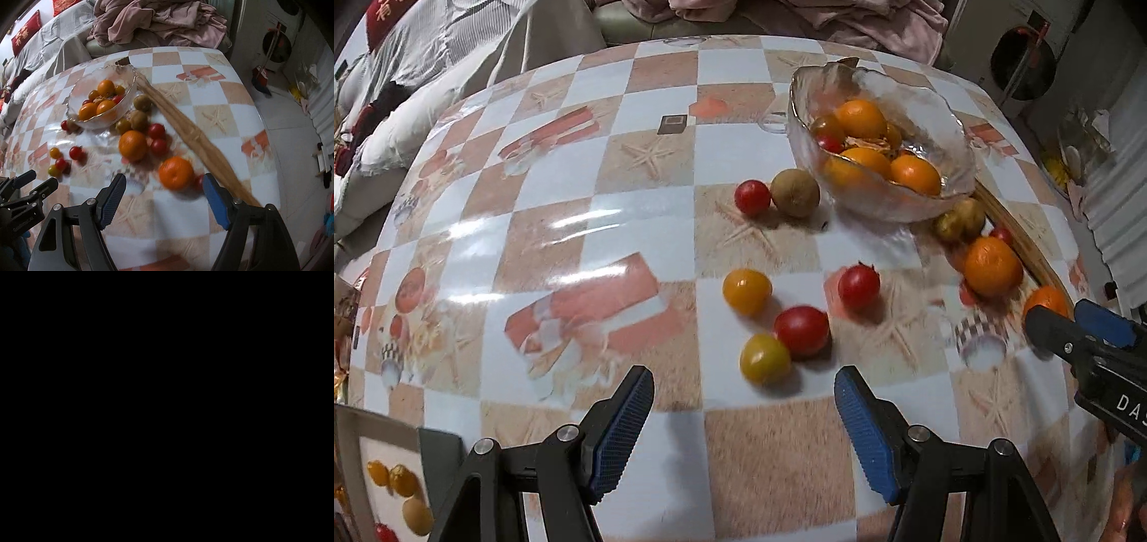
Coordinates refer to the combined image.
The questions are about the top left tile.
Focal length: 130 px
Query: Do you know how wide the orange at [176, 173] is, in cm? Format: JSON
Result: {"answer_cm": 4}
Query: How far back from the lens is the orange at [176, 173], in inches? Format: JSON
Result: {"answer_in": 5}
